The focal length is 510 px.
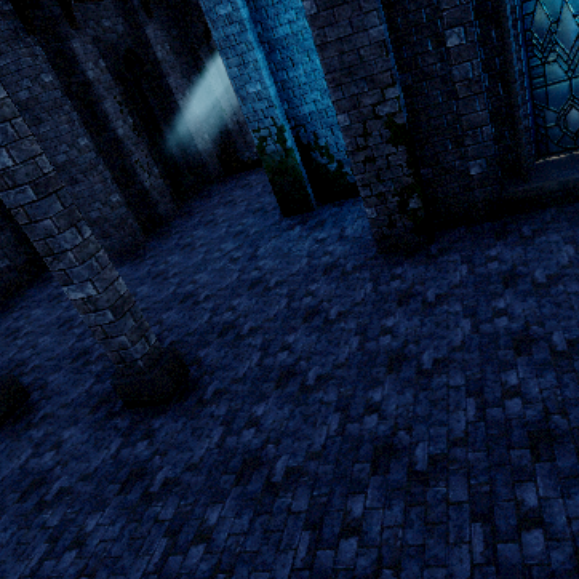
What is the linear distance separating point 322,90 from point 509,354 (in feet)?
25.6

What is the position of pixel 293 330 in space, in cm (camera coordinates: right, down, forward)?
(11, 63, 774)

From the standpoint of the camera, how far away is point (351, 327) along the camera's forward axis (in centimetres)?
722

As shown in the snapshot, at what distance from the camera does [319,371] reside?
655cm

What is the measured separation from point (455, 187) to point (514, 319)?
128 inches

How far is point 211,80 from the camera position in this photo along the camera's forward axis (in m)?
20.6

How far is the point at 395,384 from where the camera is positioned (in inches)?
227

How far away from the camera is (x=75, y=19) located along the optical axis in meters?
14.1

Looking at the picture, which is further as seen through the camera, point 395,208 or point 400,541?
point 395,208

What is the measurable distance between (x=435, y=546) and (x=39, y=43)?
14223 millimetres

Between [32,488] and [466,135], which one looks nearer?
[32,488]

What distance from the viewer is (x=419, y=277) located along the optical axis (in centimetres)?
774

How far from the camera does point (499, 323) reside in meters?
6.00

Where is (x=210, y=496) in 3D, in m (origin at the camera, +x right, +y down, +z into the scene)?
(-0.78, 2.16, 5.34)

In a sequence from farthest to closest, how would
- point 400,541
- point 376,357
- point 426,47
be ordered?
point 426,47 → point 376,357 → point 400,541

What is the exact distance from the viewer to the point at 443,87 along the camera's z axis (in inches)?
307

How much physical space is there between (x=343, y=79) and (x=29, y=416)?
22.9 feet

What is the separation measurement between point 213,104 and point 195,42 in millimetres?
2150

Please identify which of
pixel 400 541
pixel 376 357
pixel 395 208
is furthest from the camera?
pixel 395 208

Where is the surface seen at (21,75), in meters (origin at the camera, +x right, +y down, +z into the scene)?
(-5.85, -4.72, 12.71)

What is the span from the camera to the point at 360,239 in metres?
9.90

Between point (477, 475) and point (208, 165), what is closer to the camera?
point (477, 475)

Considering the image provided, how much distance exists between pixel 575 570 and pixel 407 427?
2.06 metres
